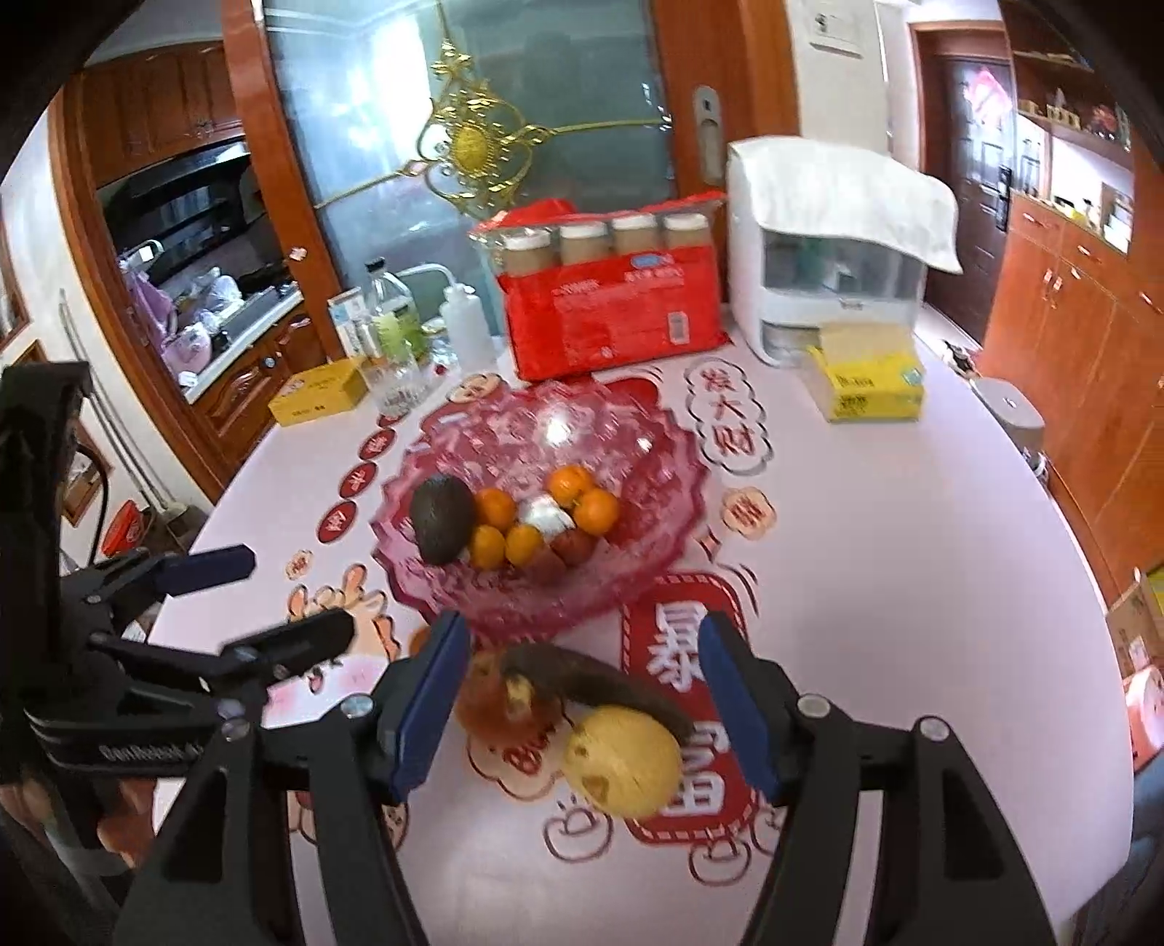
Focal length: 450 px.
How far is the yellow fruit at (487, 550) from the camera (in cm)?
37.0
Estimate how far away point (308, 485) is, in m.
0.518
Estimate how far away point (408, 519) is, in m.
0.371
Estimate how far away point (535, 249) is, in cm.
46.2
